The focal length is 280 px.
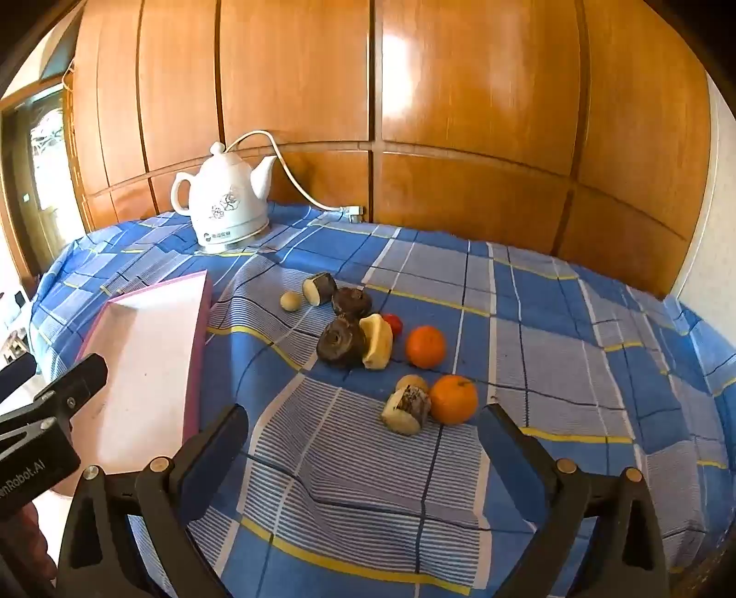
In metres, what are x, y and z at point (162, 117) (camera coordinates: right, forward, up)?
(-0.582, 0.500, 0.591)

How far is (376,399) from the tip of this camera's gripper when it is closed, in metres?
0.11

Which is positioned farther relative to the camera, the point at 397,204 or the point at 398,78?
the point at 397,204

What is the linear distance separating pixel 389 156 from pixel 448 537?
558 mm

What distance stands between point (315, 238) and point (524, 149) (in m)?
0.41

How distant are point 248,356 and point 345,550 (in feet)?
0.57

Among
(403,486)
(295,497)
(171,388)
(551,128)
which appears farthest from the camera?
(551,128)

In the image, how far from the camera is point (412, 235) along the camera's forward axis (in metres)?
0.49

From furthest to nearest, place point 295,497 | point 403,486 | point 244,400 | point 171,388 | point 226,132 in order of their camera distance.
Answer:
point 226,132 → point 171,388 → point 244,400 → point 403,486 → point 295,497

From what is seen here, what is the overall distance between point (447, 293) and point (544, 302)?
0.499 ft

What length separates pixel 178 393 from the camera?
224 mm

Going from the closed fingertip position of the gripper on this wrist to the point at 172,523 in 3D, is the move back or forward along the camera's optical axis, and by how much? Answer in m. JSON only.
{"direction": "back", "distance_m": 0.089}

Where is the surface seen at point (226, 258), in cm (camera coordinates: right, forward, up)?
(-22.7, 42.4, 10.5)

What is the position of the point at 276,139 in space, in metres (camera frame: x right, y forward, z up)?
(-0.185, 0.499, 0.393)

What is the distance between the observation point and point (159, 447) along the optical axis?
0.18 m

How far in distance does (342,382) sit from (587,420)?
9.82 inches

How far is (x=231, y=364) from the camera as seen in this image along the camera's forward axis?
236mm

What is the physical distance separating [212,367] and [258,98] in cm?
56.8

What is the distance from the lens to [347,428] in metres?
0.21

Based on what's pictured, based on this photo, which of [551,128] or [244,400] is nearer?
[244,400]

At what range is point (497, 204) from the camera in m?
0.46

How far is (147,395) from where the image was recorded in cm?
21.8

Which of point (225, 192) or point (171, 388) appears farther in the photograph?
point (225, 192)

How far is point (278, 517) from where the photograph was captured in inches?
5.21

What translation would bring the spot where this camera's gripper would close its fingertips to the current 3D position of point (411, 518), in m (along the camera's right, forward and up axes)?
(0.029, 0.014, -0.086)

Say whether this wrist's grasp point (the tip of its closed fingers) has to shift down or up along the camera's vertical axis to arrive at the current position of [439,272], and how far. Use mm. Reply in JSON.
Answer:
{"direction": "up", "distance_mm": 107}

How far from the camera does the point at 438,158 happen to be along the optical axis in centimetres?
44.4
